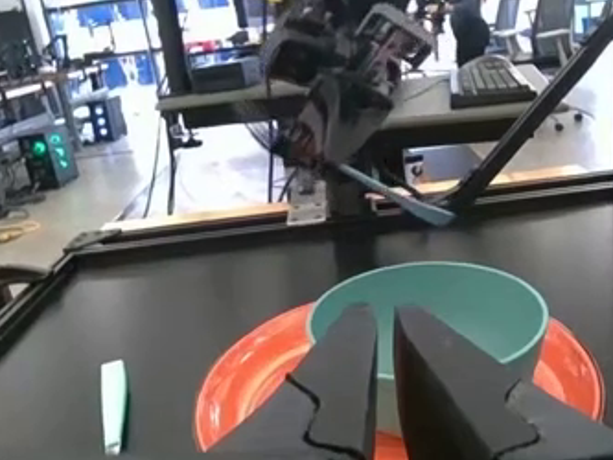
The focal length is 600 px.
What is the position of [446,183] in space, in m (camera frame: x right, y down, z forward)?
(0.194, -0.065, 0.816)

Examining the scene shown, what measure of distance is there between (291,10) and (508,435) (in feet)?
1.568

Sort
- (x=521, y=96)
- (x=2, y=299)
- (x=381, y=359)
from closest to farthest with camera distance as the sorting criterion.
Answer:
(x=381, y=359) < (x=2, y=299) < (x=521, y=96)

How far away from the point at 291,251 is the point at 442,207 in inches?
7.74

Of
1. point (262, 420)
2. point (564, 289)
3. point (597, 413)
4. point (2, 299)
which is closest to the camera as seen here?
point (262, 420)

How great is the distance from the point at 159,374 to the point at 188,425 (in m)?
0.082

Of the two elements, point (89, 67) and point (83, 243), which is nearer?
point (83, 243)

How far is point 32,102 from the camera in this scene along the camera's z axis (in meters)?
4.564

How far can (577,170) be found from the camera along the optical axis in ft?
2.593

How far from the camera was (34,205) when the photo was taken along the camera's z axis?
13.399 feet

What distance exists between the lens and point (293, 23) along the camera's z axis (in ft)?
1.599

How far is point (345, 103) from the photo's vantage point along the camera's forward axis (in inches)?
18.82

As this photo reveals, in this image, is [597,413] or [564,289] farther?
[564,289]

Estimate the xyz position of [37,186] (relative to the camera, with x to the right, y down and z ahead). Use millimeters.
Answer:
(-1924, -310, 4348)

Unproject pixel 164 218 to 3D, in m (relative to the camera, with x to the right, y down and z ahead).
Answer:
(-0.201, -0.017, 0.860)

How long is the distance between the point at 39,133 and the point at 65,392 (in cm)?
417.2

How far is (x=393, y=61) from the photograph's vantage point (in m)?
0.469

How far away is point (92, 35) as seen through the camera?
473.1 centimetres

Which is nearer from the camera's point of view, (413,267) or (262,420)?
(262,420)

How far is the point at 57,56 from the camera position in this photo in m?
4.692

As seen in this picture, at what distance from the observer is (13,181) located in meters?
4.246

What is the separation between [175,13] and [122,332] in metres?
0.776

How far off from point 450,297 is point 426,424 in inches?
13.70
